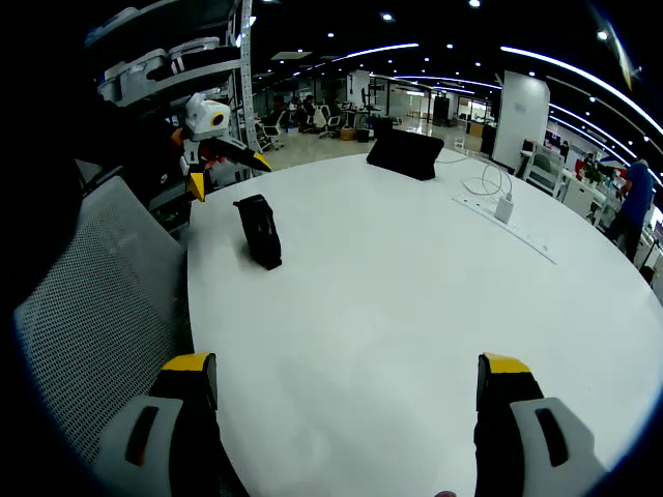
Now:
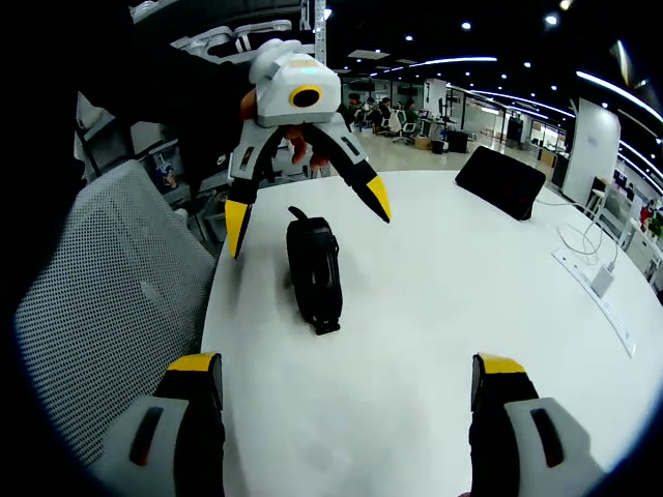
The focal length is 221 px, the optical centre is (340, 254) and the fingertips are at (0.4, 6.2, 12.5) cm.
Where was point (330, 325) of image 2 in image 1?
[275, 261]
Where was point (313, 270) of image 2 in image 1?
[258, 223]
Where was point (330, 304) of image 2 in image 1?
[273, 246]
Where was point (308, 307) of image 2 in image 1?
[258, 250]
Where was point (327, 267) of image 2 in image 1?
[267, 223]
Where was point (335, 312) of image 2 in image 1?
[276, 251]
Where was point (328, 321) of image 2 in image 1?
[273, 258]
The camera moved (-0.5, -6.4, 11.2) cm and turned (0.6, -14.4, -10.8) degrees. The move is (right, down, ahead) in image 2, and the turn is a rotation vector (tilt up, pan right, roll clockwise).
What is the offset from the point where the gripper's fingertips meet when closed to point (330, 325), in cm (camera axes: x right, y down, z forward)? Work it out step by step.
In image 1: (275, 261)
Lens distortion: small
With the camera's turn undone = (275, 261) rotated by (-0.6, 14.4, 10.8) degrees = (332, 256)
Parallax in y = 256 - 325 = -69 px
Pixels from centre = 256 - 254 = 2 px
Depth = (focal length × move down - pixels from centre × move ahead) / parallax = (221 × (-6.4) - 2 × 11.2) / (-69) = (-1414.4 - 22.4) / (-69) = -1436.8 / (-69) = 20.8 cm
Right of the camera ≈ -0.9 cm
Down from the camera ≈ 6.9 cm
Offset = (right, down, depth) - fingertips = (-0.9, 6.9, 20.8) - (0.4, 6.2, 12.5) = (-1.3, 0.7, 8.3) cm
Between the fingers? no
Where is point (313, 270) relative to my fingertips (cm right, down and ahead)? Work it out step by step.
In image 1: (258, 223)
Lens distortion: too large to triangulate
Depth by eye ≈ 18.9 cm
Right of the camera = (x - centre x) × depth / focal length = (313 - 340) × 18.9 / 221 = -2.3 cm
Down from the camera = (y - centre y) × depth / focal length = (270 - 254) × 18.9 / 221 = 1.4 cm
Offset = (right, down, depth) - fingertips = (-2.3, 1.4, 18.9) - (0.4, 6.2, 12.5) = (-2.7, -4.8, 6.4) cm
Between the fingers? no
